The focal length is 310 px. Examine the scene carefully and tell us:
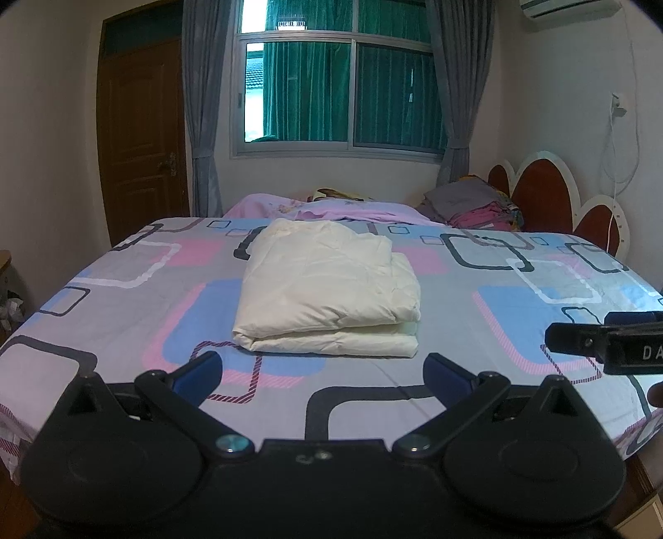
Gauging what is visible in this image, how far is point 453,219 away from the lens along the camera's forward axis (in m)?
1.65

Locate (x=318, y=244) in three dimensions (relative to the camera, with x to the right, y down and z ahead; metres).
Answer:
(-0.013, -0.055, 0.452)

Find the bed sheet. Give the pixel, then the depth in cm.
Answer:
(476, 332), 42.1 cm

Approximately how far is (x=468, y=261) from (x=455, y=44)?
192.2 centimetres

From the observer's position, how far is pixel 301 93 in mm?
1877

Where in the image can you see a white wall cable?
(622, 183)

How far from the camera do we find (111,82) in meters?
1.54

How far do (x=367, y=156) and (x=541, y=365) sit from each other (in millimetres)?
1970

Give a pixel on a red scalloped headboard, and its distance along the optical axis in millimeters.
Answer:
(542, 195), 1472 millimeters

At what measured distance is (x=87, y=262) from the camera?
1951 mm

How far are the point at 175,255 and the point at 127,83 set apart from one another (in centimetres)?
202.2

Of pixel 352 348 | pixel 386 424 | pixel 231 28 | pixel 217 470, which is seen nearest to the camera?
pixel 217 470

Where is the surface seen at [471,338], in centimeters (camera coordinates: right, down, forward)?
(20.8, 8.2, 40.6)

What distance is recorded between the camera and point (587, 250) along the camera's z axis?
859 millimetres

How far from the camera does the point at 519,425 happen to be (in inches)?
2.29

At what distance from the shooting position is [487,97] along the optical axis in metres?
1.80

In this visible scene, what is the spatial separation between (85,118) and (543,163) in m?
3.24

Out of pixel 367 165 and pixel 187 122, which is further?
pixel 367 165

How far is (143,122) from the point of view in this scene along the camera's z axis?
173.0cm

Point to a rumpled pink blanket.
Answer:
(332, 208)

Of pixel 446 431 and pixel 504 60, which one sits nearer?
pixel 446 431
